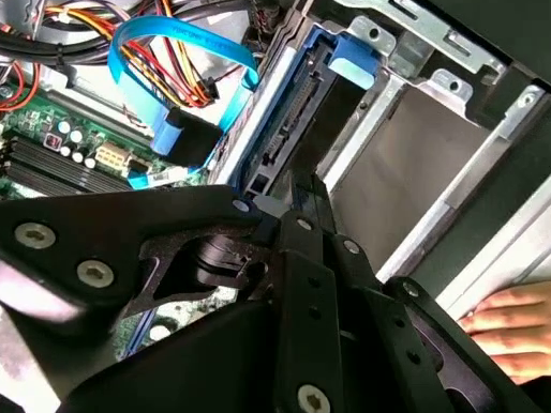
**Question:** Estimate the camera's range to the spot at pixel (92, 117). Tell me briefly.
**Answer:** Looks like 30.5cm.

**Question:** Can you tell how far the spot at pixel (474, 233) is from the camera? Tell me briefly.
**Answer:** Around 16.8cm.

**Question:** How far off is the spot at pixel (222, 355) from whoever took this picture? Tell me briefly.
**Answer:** The camera is 7.4cm from the spot at pixel (222, 355).

